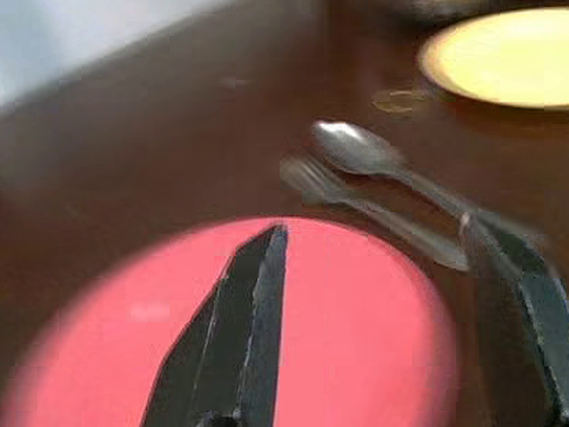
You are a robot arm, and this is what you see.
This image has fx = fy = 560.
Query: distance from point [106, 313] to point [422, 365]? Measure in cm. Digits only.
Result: 18.6
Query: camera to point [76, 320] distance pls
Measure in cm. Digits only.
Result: 34.2
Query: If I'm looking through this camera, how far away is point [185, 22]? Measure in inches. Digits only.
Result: 34.6
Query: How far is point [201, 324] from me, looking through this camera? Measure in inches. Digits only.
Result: 3.3
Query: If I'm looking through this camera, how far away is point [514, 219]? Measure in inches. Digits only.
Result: 13.8
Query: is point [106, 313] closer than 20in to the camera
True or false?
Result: True.
